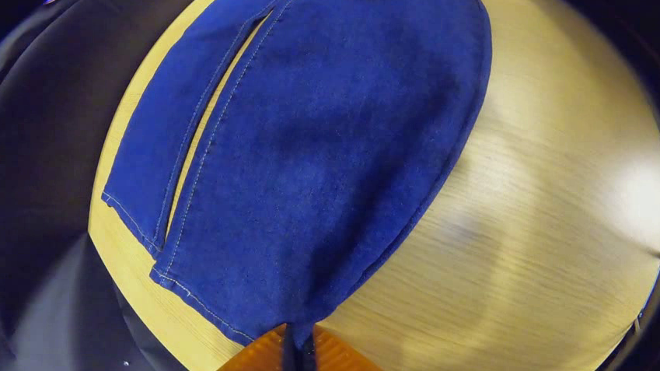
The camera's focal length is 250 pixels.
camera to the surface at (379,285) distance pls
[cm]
11.3 centimeters
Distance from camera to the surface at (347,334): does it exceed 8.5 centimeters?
yes
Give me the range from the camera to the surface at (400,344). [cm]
10.1 centimeters
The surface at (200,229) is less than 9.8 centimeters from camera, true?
no
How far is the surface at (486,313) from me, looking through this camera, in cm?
8.9 centimeters
